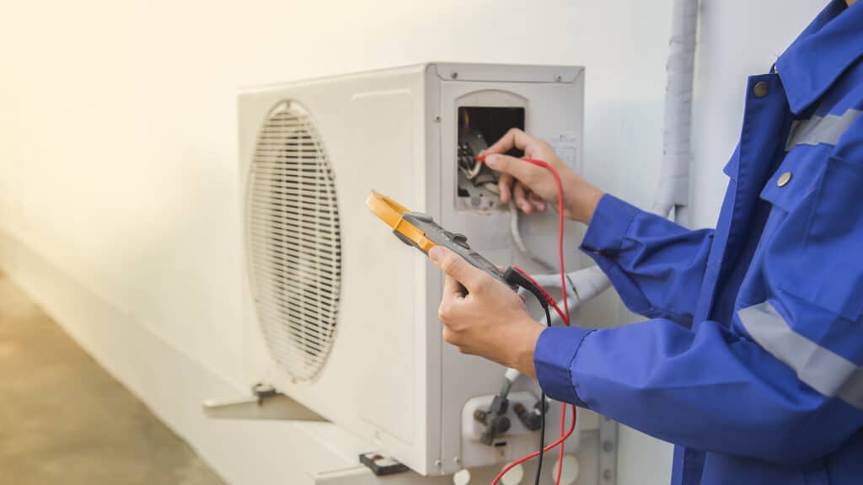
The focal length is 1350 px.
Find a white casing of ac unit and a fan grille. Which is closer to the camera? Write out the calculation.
White casing of ac unit: at (390, 274), depth ~ 185.1 cm
Fan grille: at (292, 242), depth ~ 210.5 cm
Comparison: 185.1 < 210.5
Closer to the camera: white casing of ac unit
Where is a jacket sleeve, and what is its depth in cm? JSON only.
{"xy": [649, 258], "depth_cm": 175.8}
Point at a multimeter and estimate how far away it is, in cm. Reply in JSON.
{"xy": [428, 234], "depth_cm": 162.2}
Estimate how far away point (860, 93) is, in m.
1.35
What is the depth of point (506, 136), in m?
1.79
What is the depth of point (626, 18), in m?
1.97
